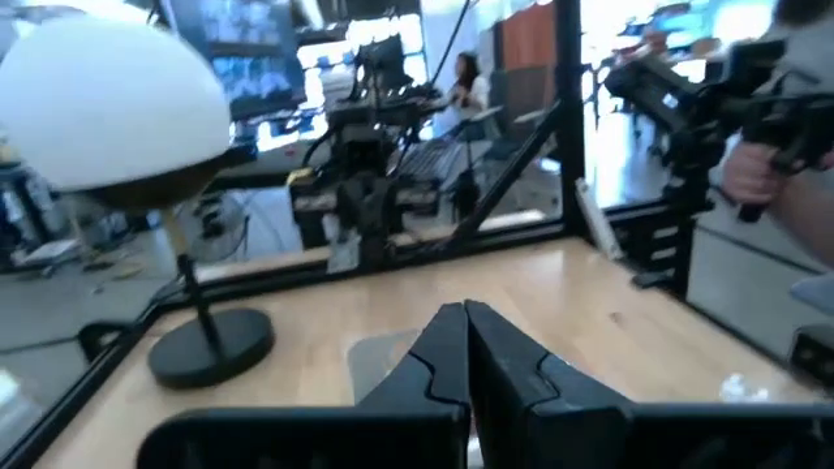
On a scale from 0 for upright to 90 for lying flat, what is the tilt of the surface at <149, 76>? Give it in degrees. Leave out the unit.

23

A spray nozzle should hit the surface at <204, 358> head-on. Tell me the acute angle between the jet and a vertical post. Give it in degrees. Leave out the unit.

1

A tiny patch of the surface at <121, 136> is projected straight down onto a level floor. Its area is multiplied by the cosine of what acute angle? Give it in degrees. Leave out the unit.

84

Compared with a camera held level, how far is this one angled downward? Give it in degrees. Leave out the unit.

21

